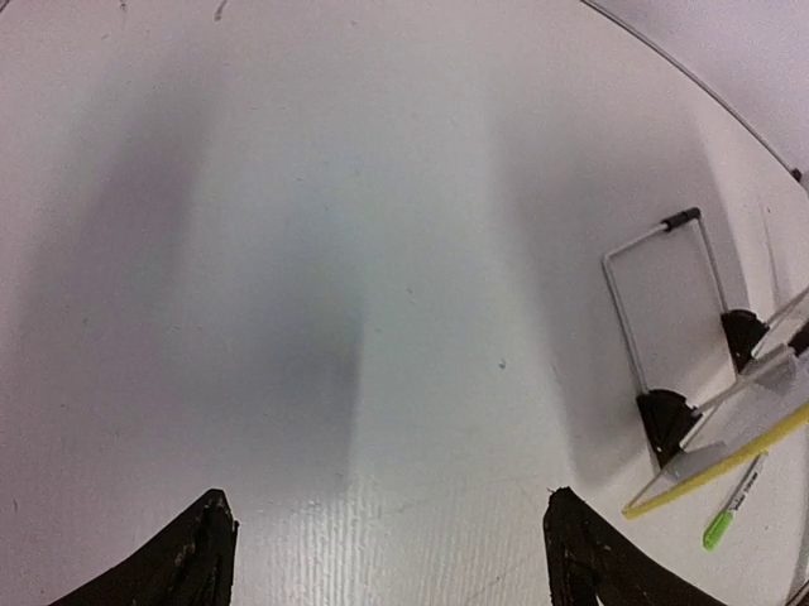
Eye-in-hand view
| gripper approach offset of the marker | 8 centimetres. |
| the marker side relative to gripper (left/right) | Right. |
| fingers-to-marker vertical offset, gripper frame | Down by 21 centimetres. |
